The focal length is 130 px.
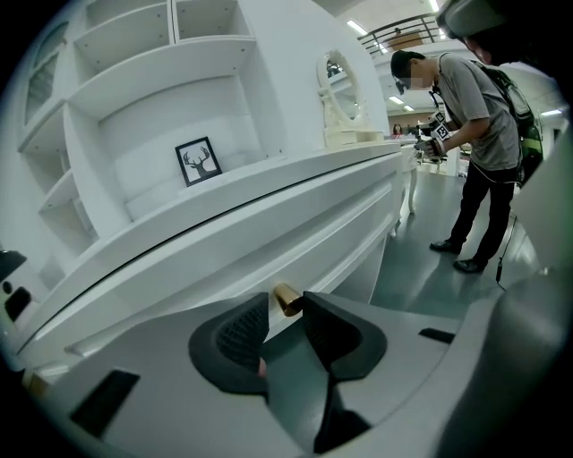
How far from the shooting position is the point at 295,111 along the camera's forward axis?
69.8cm

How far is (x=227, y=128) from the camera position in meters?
0.543

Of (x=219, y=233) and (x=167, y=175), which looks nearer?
(x=219, y=233)

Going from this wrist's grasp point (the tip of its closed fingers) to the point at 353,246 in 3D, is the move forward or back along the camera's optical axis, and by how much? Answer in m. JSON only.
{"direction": "forward", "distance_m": 0.045}

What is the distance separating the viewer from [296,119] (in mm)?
718

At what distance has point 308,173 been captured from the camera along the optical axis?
0.386ft

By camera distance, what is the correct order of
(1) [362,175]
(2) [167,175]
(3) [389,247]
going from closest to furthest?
(1) [362,175] < (2) [167,175] < (3) [389,247]

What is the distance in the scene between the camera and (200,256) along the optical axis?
0.083 meters

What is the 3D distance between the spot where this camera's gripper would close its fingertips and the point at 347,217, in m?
0.093

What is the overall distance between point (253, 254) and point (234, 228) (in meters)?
0.028

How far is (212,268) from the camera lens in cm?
9.0

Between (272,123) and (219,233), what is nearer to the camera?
(219,233)

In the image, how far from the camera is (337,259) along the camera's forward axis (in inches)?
5.78

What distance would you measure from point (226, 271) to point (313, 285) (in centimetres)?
9.1

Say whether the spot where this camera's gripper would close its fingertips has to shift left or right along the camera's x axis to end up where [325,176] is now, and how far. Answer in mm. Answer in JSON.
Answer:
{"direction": "right", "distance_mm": 30}

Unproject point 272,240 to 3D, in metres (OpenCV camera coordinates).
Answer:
(-0.010, 0.011, 0.106)

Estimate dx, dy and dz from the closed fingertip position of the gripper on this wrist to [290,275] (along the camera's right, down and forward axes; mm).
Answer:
(-4, -8, 9)

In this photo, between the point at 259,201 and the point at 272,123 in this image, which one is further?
the point at 272,123

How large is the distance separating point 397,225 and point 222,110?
5.615 feet

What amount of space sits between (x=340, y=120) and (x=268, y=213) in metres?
1.193

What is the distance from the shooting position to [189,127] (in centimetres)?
45.3

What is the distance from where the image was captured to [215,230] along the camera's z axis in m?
0.087

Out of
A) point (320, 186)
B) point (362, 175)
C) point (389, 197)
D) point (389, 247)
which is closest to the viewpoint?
point (320, 186)

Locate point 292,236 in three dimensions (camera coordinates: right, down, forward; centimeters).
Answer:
(0.6, 0.9, 11.8)

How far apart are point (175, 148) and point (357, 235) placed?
2.400 ft

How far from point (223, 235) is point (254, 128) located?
0.735 meters

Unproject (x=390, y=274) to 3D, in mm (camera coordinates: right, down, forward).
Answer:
(721, 332, 762)
